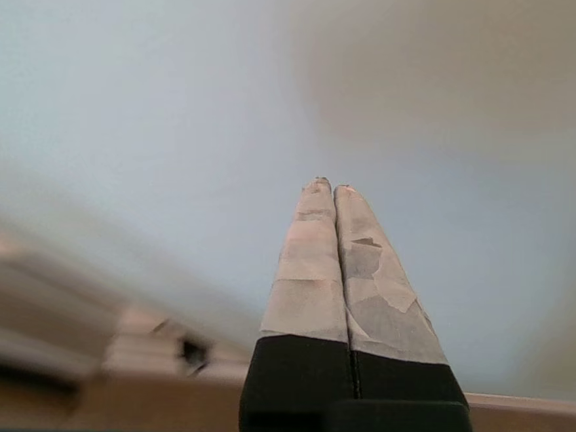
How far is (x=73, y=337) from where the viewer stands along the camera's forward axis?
3.357ft

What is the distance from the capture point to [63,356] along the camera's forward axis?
1.02 meters

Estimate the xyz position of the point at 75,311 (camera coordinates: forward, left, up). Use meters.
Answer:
(1.033, 0.517, -0.234)

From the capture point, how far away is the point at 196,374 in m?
1.05

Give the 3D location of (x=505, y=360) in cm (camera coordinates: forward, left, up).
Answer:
(52.6, -27.6, -18.2)

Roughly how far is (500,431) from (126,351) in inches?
36.36

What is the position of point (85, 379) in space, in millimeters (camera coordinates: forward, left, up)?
(1182, 566, -459)

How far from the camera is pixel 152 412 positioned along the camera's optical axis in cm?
111.0

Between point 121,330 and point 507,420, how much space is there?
95.2cm

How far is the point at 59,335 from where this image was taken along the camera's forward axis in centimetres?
98.6

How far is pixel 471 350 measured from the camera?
1.671 ft

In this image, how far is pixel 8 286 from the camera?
2.944 ft

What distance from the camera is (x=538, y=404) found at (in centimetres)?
76.4

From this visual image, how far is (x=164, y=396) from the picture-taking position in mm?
1121
